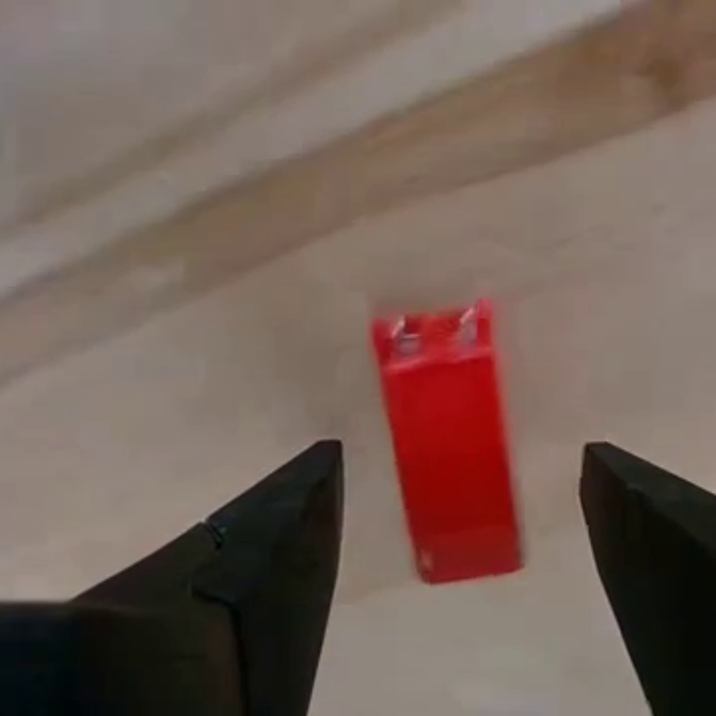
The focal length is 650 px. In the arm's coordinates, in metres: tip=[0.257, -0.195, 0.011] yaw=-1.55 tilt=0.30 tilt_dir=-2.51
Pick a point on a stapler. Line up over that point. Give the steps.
Stapler: pixel (448, 442)
Spot straight below the gripper: (461, 476)
Gap right in the image: about -0.005 m
Gap up in the image: about 0.014 m
Image right, in the arm's axes = (cos(yaw), sin(yaw)) = (cos(-1.55), sin(-1.55)) = (0.021, -1.000)
Image up, in the arm's axes = (-sin(yaw), cos(yaw)) = (1.000, 0.021)
Move = gap right * image right + gap up * image up = -0.005 * (0.021, -1.000) + 0.014 * (1.000, 0.021) = (0.014, 0.005) m
Goal = tip + move = (0.257, -0.195) + (0.014, 0.005) = (0.271, -0.190) m
Distance to move = sqrt(0.014^2 + 0.005^2) = 0.015 m
Lined up before the move (within 0.02 m)? 0.015 < 0.02, so yes
